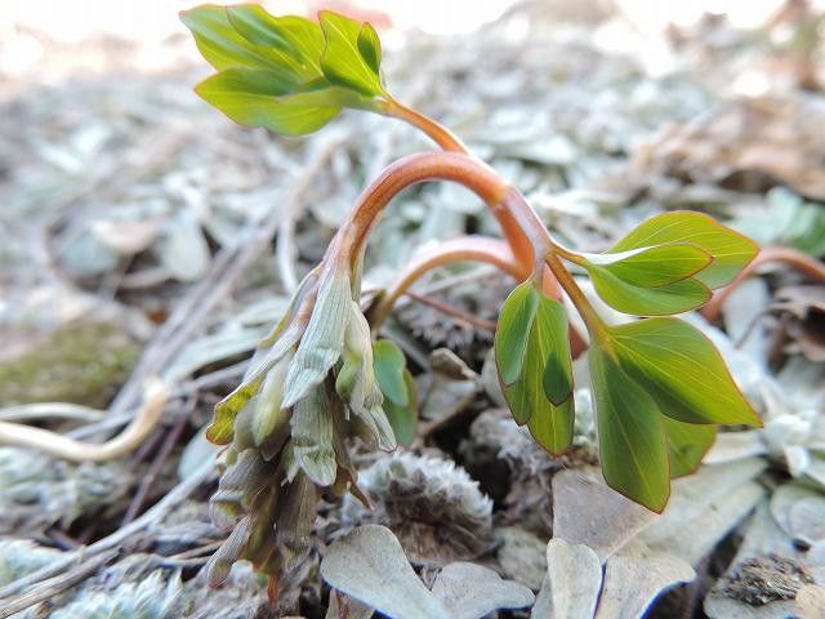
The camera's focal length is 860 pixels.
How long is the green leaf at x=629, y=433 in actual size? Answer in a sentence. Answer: Along its longest axis, the green leaf at x=629, y=433 measures 2 centimetres.
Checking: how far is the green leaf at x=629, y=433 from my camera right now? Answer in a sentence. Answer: Along the camera's viewing axis, the green leaf at x=629, y=433 is 10 centimetres out.
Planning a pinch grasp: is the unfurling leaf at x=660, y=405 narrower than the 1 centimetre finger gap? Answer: no
